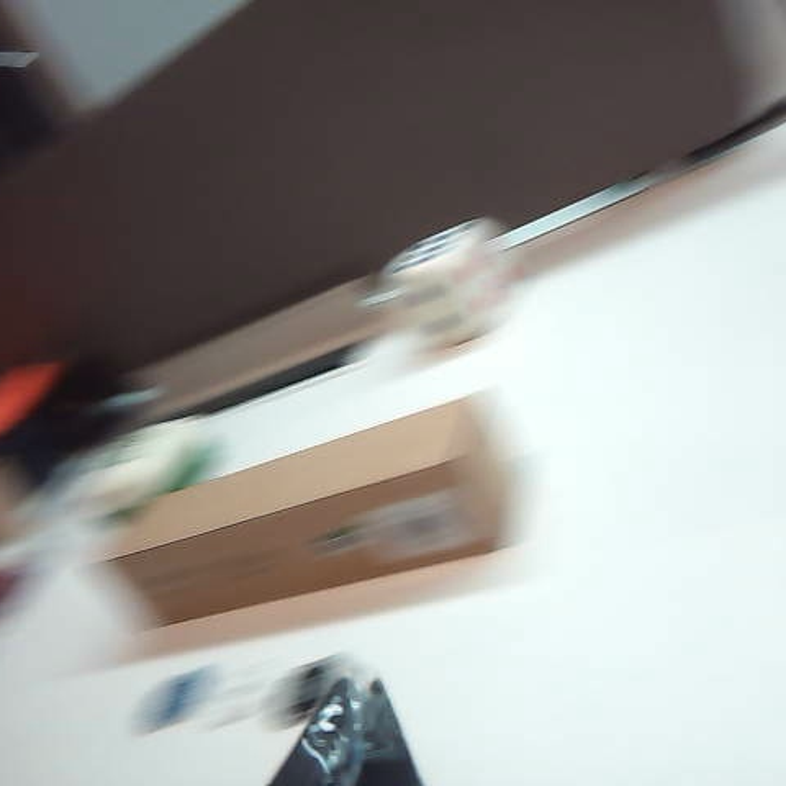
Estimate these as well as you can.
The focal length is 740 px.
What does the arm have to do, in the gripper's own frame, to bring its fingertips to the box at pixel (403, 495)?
left by 1.1cm, down by 18.7cm and forward by 26.3cm
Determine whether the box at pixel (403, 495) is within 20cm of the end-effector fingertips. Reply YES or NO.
NO
